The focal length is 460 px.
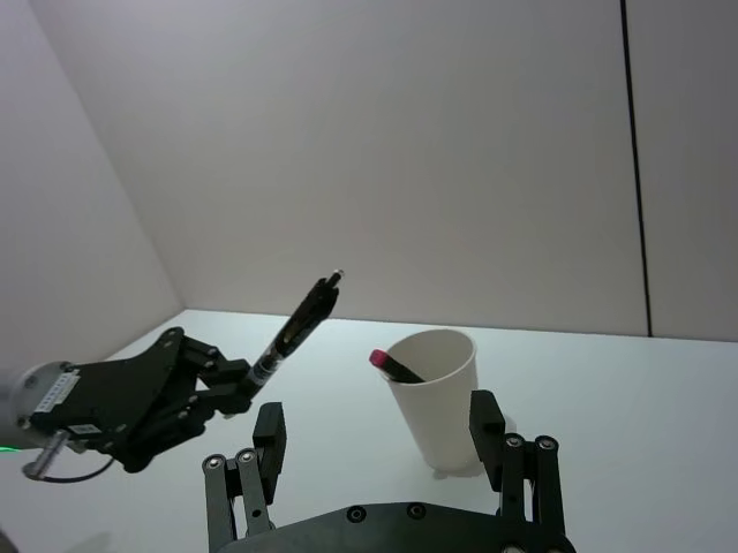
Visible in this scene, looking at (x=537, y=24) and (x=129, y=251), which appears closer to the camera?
(x=537, y=24)

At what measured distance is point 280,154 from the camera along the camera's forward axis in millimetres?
654

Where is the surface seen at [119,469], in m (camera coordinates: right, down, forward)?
(-0.319, 0.248, 0.579)

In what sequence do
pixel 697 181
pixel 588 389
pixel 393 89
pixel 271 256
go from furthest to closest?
1. pixel 271 256
2. pixel 393 89
3. pixel 588 389
4. pixel 697 181

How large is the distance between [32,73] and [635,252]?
94.5 cm

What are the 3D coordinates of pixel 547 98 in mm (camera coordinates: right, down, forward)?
(173, -172, 433)

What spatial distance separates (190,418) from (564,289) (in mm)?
421

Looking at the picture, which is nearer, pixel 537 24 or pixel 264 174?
pixel 537 24

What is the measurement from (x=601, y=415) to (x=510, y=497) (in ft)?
1.165

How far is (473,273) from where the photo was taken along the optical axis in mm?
574

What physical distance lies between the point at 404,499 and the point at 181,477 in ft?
0.915

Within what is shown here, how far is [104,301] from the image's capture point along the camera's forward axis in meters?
0.876

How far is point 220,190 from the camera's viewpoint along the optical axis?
762 mm

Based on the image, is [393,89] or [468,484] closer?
[468,484]

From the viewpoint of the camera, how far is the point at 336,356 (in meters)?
0.663

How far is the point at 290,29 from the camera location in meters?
0.548

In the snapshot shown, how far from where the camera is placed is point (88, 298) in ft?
2.794

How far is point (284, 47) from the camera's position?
56.4 centimetres

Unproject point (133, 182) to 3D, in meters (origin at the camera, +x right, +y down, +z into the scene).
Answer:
(-0.466, -0.188, 0.899)

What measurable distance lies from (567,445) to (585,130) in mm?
294

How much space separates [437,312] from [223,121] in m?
0.427

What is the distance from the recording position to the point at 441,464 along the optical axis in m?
0.424

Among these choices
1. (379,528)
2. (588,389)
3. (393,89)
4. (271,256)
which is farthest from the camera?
(271,256)
